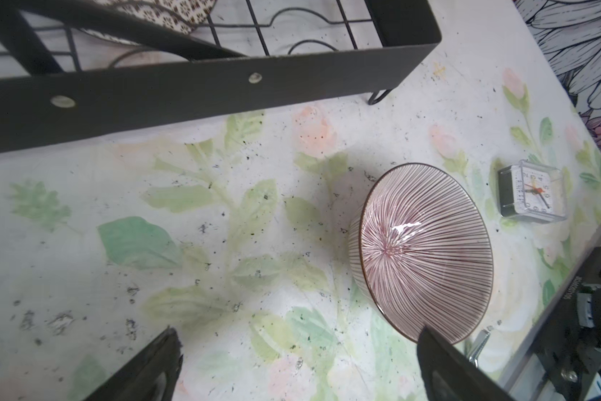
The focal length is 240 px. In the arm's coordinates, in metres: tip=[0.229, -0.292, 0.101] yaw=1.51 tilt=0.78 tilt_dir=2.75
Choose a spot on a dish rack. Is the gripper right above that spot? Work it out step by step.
Dish rack: pixel (187, 98)
Spot straight below the gripper: (259, 313)
Offset right in the image: about -0.055 m
Offset up in the image: about 0.120 m
Image right, in the arm's axes = (cos(yaw), sin(yaw)) = (cos(1.51), sin(1.51)) = (0.061, 0.998)
Image up, in the arm's axes = (-sin(yaw), cos(yaw)) = (-0.998, 0.061)
Move = offset right * image right + offset up * image up = -0.055 * (0.061, 0.998) + 0.120 * (-0.998, 0.061) = (-0.123, -0.048) m
Target = tip + move = (0.229, -0.292) + (-0.123, -0.048) = (0.106, -0.340) m
Length of the move = sqrt((-0.123)^2 + (-0.048)^2) = 0.132 m
Lined up (within 0.02 m)? 0.132 >= 0.02, so no
